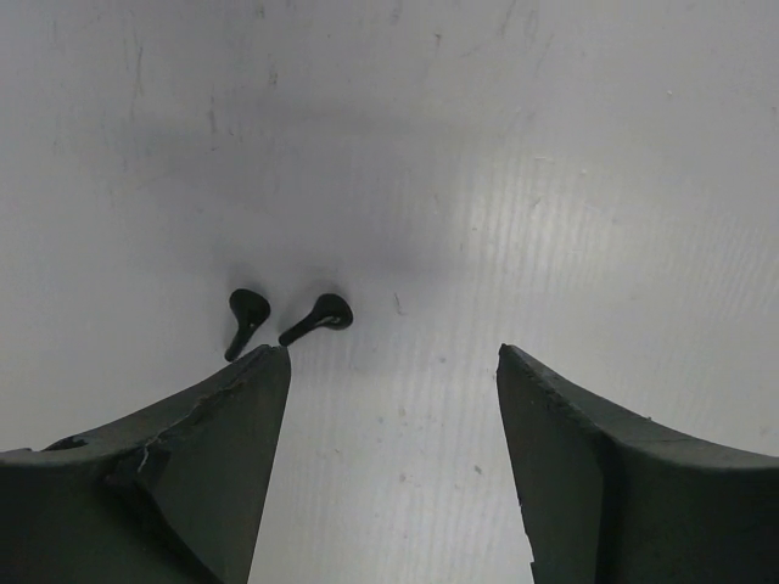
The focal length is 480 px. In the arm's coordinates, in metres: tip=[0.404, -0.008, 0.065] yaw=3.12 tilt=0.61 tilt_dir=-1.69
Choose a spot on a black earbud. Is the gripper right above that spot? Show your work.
Black earbud: at (331, 313)
Where the gripper would land: (384, 310)
Offset right in the picture: about -0.020 m
Offset up in the picture: about 0.001 m
Picture right, in the arm's axes = (cos(yaw), sin(yaw)) = (cos(3.12), sin(3.12)) = (-1.000, 0.022)
Picture up, in the arm's axes = (-sin(yaw), cos(yaw)) = (-0.022, -1.000)
Move = offset right * picture right + offset up * picture up = -0.020 * (-1.000, 0.022) + 0.001 * (-0.022, -1.000) = (0.020, -0.001) m
Target = tip + move = (0.404, -0.008) + (0.020, -0.001) = (0.424, -0.009) m
Length of the move = sqrt(0.020^2 + (-0.001)^2) = 0.02002 m
Lined up (within 0.02 m)? 0.02002 >= 0.02, so no
